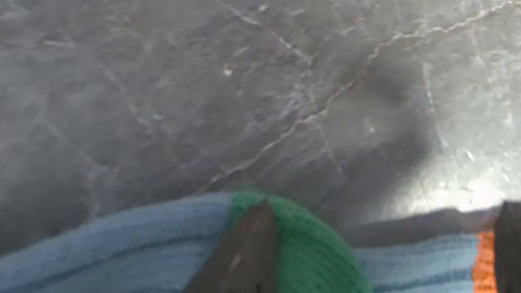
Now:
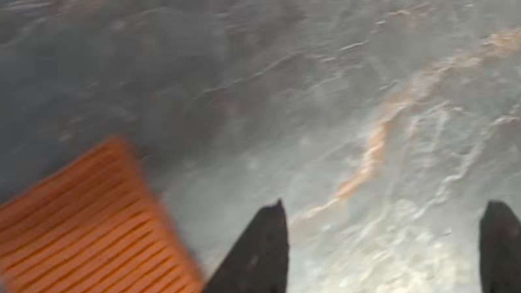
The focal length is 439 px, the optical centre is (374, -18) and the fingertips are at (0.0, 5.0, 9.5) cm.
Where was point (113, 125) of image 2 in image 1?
[283, 65]
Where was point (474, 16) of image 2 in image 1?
out of view
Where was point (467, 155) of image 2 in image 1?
out of view
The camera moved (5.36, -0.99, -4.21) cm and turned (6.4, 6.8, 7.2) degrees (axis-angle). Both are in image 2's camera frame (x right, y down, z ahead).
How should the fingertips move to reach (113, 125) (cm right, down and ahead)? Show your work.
Same point in image 1: (283, 65)
Lens distortion: small
Without the rotation = (283, 65) rotated by (-6.4, -6.8, -7.2) degrees = (239, 136)
Shift in x = 239 - 113 = 126 px
Pixels from centre = 239 - 374 = -135 px
Depth = (focal length · move right - pixels from centre · move ahead) / shift = (439 · 5.36 - (-135) · (-4.21)) / 126 = (2353.04 - 568.35) / 126 = 1784.69 / 126 = 14.2 cm
Right of the camera ≈ -8.5 cm
Down from the camera ≈ 4.3 cm
From the fingertips = (right, down, depth) - fingertips = (-8.5, 4.3, 14.2) - (0.0, 5.0, 9.5) = (-8.5, -0.7, 4.7) cm
Between the fingers? no
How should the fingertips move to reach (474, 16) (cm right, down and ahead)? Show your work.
Same point in image 1: out of view, so can't triangulate
Estimated depth ≈ 19.7 cm
Right of the camera = (x - centre x) · depth / focal length = (474 - 374) · 19.7 / 439 = 4.5 cm
Down from the camera = (y - centre y) · depth / focal length = (16 - (-18)) · 19.7 / 439 = 1.5 cm
From the fingertips = (right, down, depth) - fingertips = (4.5, 1.5, 19.7) - (0.0, 5.0, 9.5) = (4.5, -3.5, 10.2) cm
Between the fingers? no
